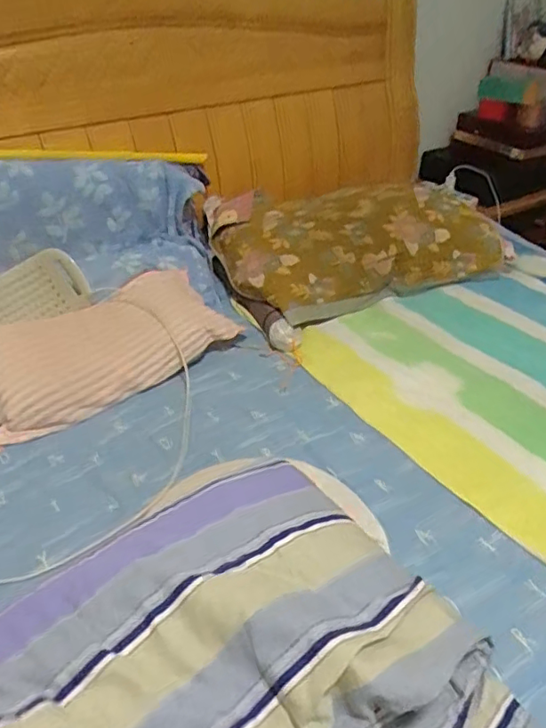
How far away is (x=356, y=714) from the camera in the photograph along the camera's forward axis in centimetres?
57.7

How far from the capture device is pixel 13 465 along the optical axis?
0.94 m

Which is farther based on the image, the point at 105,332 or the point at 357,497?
the point at 105,332

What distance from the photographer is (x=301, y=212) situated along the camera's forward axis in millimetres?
1384

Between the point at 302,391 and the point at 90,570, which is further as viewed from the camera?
the point at 302,391

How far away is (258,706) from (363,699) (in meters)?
0.10

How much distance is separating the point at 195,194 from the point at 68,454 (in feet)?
2.40

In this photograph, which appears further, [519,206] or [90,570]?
[519,206]

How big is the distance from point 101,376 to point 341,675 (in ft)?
2.33

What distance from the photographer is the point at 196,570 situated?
25.26 inches

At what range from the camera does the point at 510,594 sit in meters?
0.80

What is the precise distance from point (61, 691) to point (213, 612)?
16.4 centimetres

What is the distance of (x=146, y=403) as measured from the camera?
1095 mm

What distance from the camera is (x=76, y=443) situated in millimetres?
1004

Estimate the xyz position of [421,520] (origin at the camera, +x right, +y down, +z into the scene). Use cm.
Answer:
(23.6, 24.9, 89.6)

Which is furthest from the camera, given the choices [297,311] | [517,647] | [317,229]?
[317,229]

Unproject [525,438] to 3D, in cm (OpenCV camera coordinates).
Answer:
(48.9, 14.3, 108.4)

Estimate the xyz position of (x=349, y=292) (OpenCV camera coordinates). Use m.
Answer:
(0.184, -0.171, 1.341)

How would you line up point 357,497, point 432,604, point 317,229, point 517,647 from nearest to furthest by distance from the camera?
point 432,604 → point 517,647 → point 357,497 → point 317,229

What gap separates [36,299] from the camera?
114.1 cm

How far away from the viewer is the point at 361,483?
945 mm

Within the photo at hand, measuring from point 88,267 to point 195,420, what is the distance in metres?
0.49

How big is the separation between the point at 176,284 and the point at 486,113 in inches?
52.25
